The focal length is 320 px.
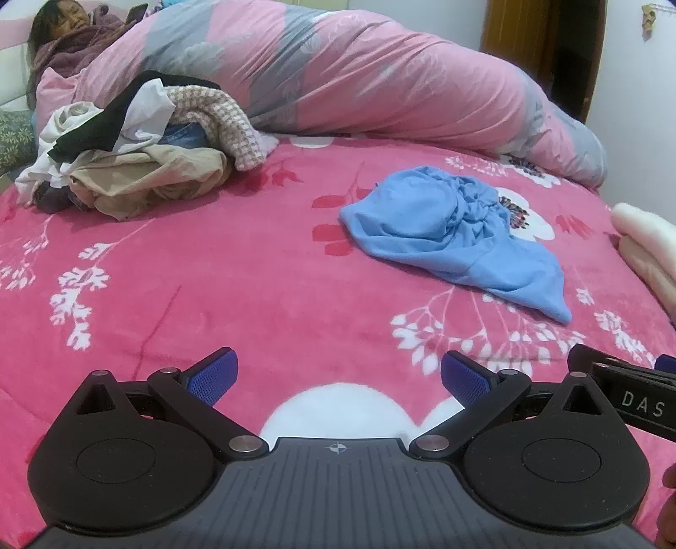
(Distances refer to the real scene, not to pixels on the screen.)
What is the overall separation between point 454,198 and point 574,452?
0.356 meters

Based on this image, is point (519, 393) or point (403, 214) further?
point (403, 214)

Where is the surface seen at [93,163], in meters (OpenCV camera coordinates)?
(-0.319, -0.149, 0.294)

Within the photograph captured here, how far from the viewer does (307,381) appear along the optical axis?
211 mm

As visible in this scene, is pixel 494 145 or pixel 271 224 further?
pixel 494 145

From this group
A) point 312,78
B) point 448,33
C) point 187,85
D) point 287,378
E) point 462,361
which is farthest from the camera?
point 448,33

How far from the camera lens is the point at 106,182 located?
0.314 meters

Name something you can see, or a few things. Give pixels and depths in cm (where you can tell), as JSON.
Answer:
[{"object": "person", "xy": [63, 25]}, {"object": "rolled pink-and-grey quilt", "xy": [359, 80], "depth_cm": 54.3}, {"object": "crumpled light-blue garment", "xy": [447, 236], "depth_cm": 35.4}, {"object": "pink floral bedspread", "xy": [237, 270], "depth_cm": 29.9}]

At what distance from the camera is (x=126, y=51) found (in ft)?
1.227

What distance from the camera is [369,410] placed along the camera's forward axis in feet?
0.645

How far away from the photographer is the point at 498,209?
17.20 inches

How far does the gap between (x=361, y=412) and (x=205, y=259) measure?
0.716 ft

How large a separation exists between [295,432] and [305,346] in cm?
7.2

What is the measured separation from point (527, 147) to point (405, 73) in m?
0.447

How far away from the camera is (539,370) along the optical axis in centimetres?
22.8

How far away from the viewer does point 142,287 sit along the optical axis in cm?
25.9

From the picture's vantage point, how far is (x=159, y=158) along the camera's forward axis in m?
0.333

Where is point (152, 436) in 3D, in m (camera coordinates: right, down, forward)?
(-0.044, 0.037, 0.058)
